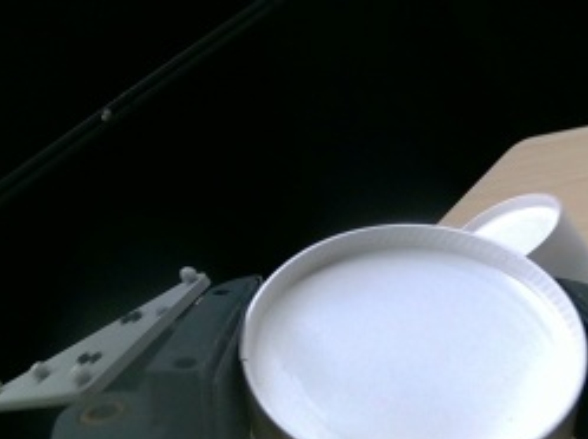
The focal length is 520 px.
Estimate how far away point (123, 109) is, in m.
0.944
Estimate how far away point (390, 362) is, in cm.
8.4
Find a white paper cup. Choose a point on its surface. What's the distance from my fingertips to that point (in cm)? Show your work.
Where the fingertips would meet: pixel (398, 312), depth: about 11.2 cm
White paper cup: pixel (416, 355), depth: about 8.5 cm
Forward = object depth - fingertip depth = 8.5 - 11.2 = -2.7 cm
Right of the fingertips: about 0.1 cm
Down from the fingertips: about 0.6 cm
Straight-line distance = sqrt(forward^2 + right^2 + down^2) = sqrt((-2.7)^2 + 0.1^2 + 0.6^2) = 2.8 cm
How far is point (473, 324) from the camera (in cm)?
9.0
